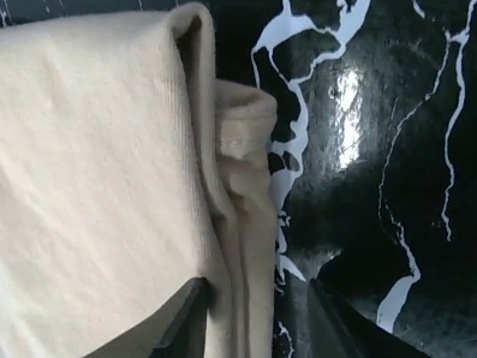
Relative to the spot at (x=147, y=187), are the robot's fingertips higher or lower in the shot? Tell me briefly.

In the shot, the robot's fingertips appear lower than the spot at (x=147, y=187).

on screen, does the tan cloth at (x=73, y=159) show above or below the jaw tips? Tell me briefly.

The tan cloth at (x=73, y=159) appears above the jaw tips in the camera image.

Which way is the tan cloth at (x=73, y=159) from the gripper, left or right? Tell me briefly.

Easy: left.

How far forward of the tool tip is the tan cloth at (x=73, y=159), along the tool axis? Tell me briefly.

0.035 metres more.

